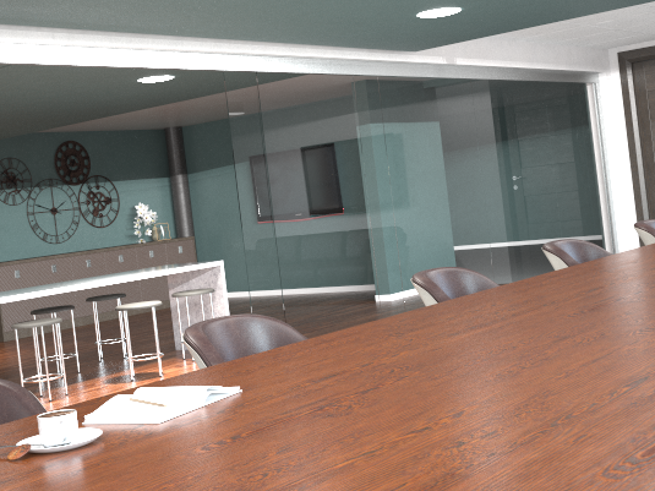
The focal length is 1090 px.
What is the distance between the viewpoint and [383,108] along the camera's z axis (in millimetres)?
7438

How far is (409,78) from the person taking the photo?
25.3ft

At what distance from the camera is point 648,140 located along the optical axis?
1026 centimetres

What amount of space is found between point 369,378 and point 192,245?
1152 cm

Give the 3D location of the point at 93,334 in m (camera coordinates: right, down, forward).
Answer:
(-2.36, 0.90, 10.94)

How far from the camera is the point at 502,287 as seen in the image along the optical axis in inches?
147

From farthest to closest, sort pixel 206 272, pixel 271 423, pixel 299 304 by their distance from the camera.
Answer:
pixel 206 272
pixel 299 304
pixel 271 423

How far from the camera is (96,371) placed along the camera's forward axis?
26.7 ft

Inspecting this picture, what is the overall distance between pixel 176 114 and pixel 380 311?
5603 millimetres

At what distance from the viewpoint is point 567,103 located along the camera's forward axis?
384 inches

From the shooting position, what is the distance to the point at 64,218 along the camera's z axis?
12.5 meters

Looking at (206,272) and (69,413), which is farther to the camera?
(206,272)

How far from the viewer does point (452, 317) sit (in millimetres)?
3035

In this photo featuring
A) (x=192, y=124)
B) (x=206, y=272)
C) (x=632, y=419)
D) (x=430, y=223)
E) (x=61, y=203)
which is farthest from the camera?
(x=192, y=124)

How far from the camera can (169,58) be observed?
5816 mm

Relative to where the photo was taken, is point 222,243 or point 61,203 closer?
point 61,203

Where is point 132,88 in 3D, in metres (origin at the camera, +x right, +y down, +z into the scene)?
(-1.40, -1.13, 7.77)

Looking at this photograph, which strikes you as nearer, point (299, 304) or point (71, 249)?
point (299, 304)

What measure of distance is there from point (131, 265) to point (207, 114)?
1.98m

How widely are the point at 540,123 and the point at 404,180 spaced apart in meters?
2.24

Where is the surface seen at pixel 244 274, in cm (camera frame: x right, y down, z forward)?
(-103, 36, 1349)

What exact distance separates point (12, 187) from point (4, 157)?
0.35 metres

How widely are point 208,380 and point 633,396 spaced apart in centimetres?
101
